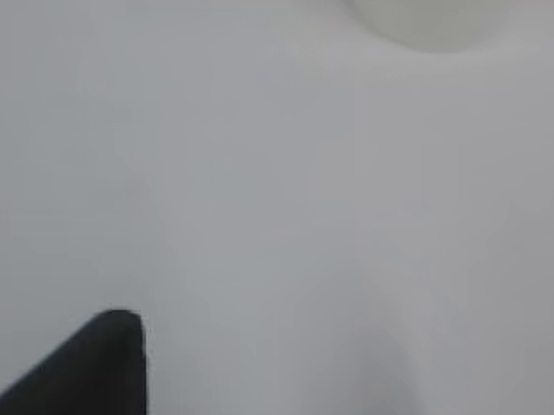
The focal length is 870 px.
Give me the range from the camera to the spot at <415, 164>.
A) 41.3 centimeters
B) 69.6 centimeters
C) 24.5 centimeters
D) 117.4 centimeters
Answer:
C)
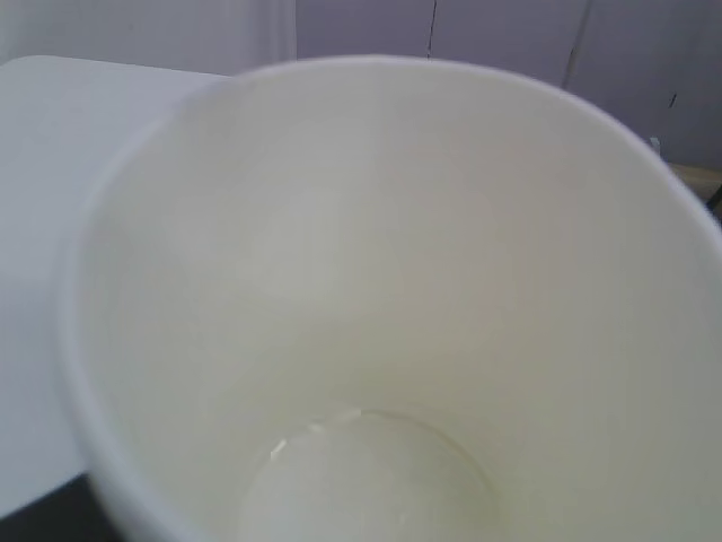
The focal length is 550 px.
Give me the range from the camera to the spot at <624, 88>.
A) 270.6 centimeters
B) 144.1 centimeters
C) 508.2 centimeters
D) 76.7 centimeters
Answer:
B)
